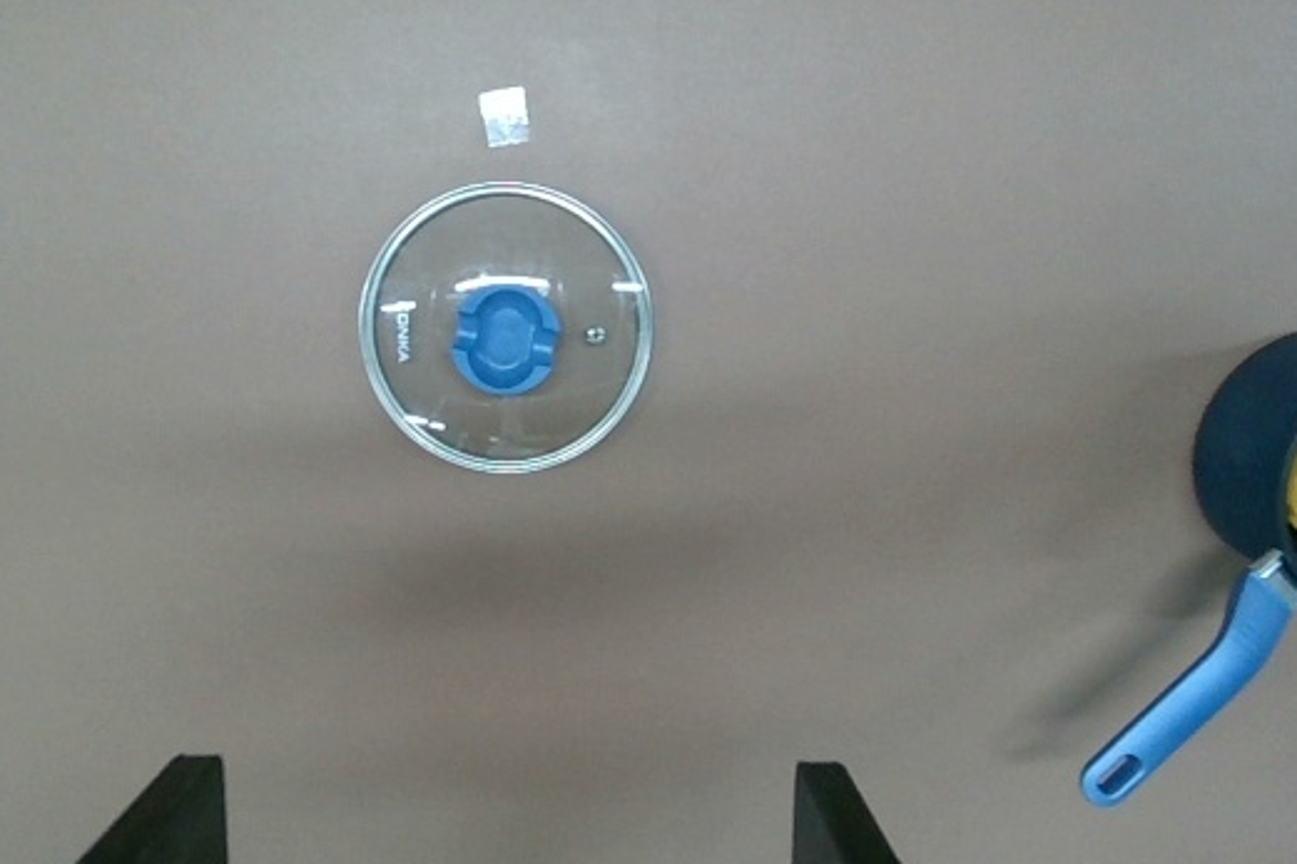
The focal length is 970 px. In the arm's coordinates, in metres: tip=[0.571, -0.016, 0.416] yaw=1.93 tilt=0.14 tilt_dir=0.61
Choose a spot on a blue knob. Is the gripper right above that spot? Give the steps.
Blue knob: at (504, 352)
Going straight down, the gripper lands at: (532, 377)
Gap right in the picture ≈ -0.015 m
Gap up in the picture ≈ 0.014 m
Picture right, in the arm's axes = (cos(yaw), sin(yaw)) = (cos(1.93), sin(1.93)) = (-0.352, 0.936)
Picture up, in the arm's axes = (-sin(yaw), cos(yaw)) = (-0.936, -0.352)
Move = gap right · picture right + gap up · picture up = -0.015 · (-0.352, 0.936) + 0.014 · (-0.936, -0.352) = (-0.008, -0.019) m
Target = tip + move = (0.571, -0.016) + (-0.008, -0.019) = (0.563, -0.035) m
Length of the move = √((-0.008)² + (-0.019)²) = 0.021 m
Lined up (within 0.02 m)? 0.021 ≥ 0.02, so no
